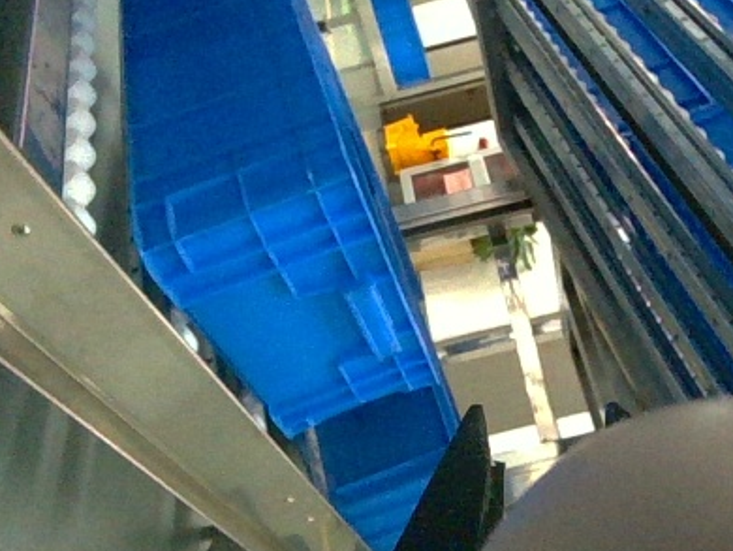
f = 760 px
Q1. Measure how far the spot at (645, 465) and the spot at (621, 166) are from each other. Answer in inches. Reply in plain English.
A1. The spot at (621, 166) lies at a distance from the spot at (645, 465) of about 40.3 inches.

Q2. Could you estimate how far the spot at (600, 10) is from the camera (inches)? Reply in plain English.
A2. The z-distance from the camera to the spot at (600, 10) is 39.4 inches.

Q3. is the spot at (645, 465) further away than 4 inches from cam
A3. No

Q4. How much distance separates the camera from the spot at (83, 170) (inches)? Reply in plain English.
A4. From where the picture was taken, the spot at (83, 170) is about 20.6 inches away.

Q5. What is the depth value of the spot at (401, 348) (inches)? Reply in plain English.
A5. Along the camera's viewing axis, the spot at (401, 348) is 27.2 inches out.

Q6. Distance of the spot at (621, 166) from the lens (inches)? Reply in plain English.
A6. The spot at (621, 166) has a depth from the camera of 40.5 inches.

Q7. Can you tell how far the spot at (628, 512) is from the camera (inches)? Reply in plain English.
A7. The camera sees the spot at (628, 512) at a depth of 2.9 inches.

Q8. How far back from the lens is the spot at (559, 177) (inches)? Reply in plain English.
A8. The depth at the spot at (559, 177) is 55.3 inches.

